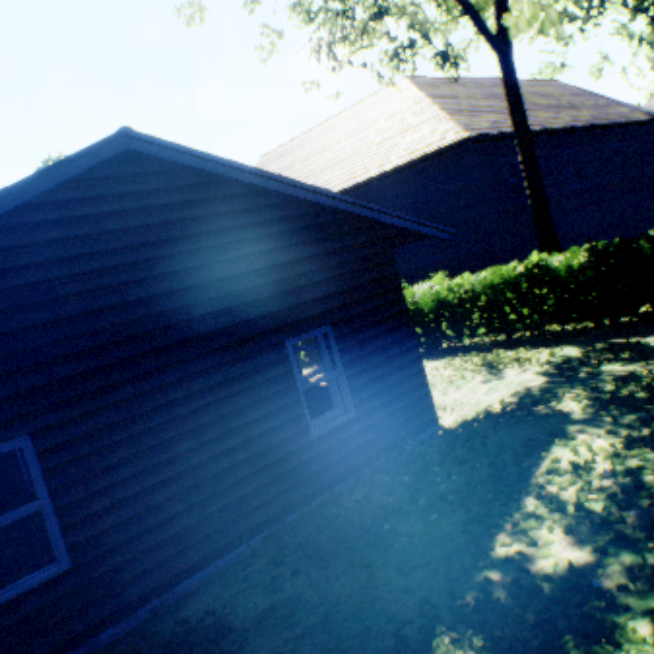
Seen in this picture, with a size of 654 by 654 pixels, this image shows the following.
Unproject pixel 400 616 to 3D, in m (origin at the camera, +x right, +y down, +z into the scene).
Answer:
(0.61, 2.42, 5.23)

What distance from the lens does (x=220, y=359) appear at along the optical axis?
8.68 meters

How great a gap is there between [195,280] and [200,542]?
353cm

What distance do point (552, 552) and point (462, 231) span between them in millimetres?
17627

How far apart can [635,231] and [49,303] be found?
29.7 meters

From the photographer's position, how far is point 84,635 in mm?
6918

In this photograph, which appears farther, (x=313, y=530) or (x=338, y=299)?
(x=338, y=299)

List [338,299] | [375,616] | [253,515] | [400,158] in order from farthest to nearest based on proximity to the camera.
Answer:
[400,158] → [338,299] → [253,515] → [375,616]

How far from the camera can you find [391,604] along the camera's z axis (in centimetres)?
544

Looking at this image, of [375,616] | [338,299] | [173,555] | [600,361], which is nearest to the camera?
[375,616]

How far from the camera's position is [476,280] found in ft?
53.0

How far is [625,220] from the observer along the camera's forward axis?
29869mm

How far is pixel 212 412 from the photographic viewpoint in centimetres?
849

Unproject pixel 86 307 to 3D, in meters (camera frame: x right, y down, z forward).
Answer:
(-2.95, -0.24, 7.44)

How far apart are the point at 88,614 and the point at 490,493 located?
4.81 m

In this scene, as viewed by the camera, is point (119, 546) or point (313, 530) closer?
point (119, 546)

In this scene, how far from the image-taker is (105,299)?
763 cm

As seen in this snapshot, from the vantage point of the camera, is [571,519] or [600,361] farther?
[600,361]

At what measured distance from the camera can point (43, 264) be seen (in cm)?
715

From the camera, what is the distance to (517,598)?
5050 millimetres

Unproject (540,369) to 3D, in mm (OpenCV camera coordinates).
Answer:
(4110, 824, 12285)

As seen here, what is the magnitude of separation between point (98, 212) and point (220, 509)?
424 cm

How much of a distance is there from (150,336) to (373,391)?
4.28 meters
